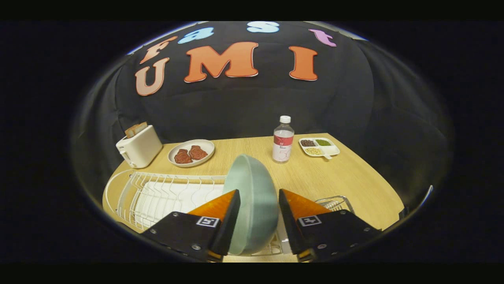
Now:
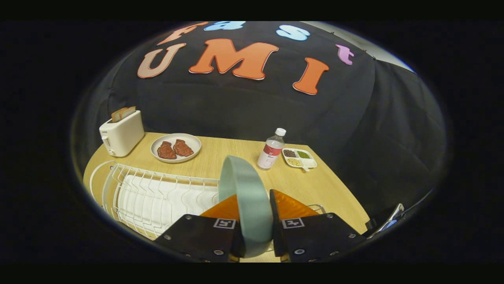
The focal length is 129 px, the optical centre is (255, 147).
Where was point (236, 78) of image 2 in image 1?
[232, 79]
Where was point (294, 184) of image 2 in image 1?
[315, 174]
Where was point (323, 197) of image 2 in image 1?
[351, 186]
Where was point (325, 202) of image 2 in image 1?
[353, 191]
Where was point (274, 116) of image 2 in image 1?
[282, 109]
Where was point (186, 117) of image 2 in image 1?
[197, 125]
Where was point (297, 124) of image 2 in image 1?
[308, 112]
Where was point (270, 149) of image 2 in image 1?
[279, 139]
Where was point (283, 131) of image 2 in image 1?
[288, 117]
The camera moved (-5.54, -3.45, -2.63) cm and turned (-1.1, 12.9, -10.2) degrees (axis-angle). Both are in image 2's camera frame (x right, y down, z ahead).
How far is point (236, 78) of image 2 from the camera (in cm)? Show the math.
Same point in image 1: (232, 79)
Lens distortion: too large to triangulate
Estimated depth: about 46.1 cm
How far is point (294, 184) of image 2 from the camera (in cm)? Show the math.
Same point in image 1: (315, 174)
Lens distortion: too large to triangulate
Estimated depth: about 41.8 cm
